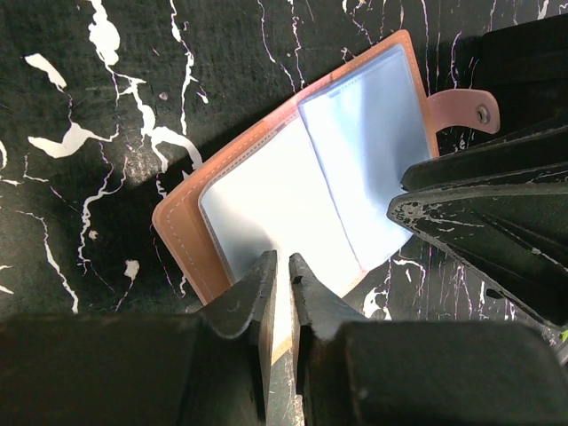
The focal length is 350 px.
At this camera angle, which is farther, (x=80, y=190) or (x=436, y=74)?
(x=436, y=74)

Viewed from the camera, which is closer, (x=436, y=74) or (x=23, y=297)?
(x=23, y=297)

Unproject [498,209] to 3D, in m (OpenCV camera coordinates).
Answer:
(0.083, -0.002, 0.133)

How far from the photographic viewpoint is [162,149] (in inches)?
4.85

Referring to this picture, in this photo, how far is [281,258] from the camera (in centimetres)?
15.4

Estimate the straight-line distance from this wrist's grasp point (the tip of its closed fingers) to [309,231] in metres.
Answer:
0.021

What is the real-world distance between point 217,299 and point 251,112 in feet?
0.262

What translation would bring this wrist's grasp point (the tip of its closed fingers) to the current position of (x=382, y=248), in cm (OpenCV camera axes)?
(5.6, -0.1, 4.2)

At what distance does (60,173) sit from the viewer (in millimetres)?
108

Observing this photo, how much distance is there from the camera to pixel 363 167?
0.170m

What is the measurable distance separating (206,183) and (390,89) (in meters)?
0.106

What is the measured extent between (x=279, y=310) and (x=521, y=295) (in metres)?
0.103

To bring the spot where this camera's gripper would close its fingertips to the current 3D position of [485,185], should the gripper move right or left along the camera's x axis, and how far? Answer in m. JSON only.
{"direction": "right", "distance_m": 0.080}

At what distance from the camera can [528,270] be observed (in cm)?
14.1

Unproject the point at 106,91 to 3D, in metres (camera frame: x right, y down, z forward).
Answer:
(-0.057, -0.040, 0.110)

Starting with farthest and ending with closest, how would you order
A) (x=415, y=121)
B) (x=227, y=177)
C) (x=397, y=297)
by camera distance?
(x=397, y=297), (x=415, y=121), (x=227, y=177)

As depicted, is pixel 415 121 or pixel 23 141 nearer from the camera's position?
pixel 23 141

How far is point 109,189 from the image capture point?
0.381ft

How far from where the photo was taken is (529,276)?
0.142m

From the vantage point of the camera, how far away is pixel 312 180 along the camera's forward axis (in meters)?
0.156

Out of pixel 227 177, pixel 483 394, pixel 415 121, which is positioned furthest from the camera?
pixel 415 121

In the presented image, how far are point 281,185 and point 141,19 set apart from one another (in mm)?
77

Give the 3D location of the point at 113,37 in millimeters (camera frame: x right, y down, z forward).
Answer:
(-54, -56, 108)

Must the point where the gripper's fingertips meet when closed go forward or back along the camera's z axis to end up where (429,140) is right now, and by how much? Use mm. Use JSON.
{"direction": "forward", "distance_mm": 45}

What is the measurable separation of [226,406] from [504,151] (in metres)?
0.151

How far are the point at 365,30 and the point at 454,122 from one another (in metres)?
0.070

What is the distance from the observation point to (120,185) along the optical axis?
0.118m
